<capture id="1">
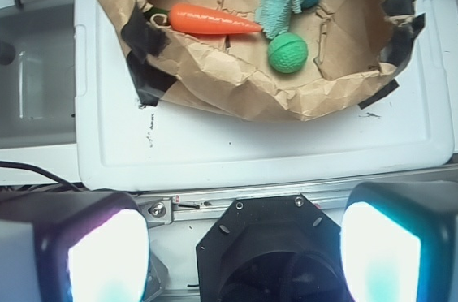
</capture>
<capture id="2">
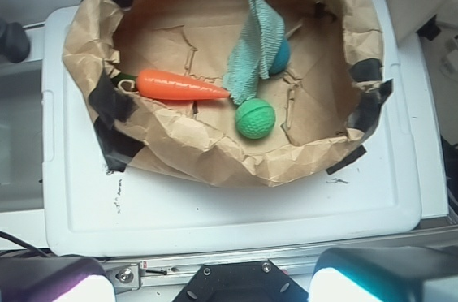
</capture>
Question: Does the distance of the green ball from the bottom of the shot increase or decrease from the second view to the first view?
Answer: Increase.

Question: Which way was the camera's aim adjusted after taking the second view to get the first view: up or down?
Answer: Down.

